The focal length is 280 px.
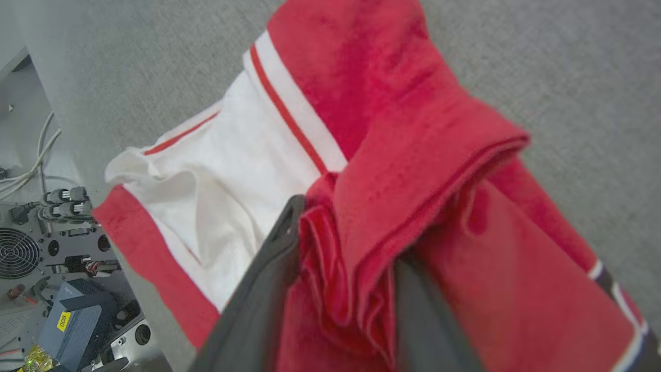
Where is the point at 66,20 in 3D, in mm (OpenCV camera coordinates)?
(-190, -119, 188)

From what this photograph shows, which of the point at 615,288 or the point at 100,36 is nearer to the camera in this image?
the point at 615,288

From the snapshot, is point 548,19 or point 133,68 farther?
point 133,68

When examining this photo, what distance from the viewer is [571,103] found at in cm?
10.1

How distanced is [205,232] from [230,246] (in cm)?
1.3

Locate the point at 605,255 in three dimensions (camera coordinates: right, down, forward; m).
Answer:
(0.094, 0.024, 0.090)

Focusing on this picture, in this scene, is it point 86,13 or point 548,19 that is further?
point 86,13

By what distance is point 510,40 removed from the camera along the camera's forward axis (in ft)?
0.359

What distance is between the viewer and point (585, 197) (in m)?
0.095

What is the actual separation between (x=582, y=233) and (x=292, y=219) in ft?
0.336

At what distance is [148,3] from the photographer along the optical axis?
0.162m

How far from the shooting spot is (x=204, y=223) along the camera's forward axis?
125 mm

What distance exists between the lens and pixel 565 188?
9.7cm

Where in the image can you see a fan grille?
(5,252)

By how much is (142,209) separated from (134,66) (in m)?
0.086

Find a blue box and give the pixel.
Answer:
[73, 331]

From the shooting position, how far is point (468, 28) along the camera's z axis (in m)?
0.114

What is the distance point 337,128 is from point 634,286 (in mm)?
117

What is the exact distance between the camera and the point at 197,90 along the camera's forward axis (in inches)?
5.70
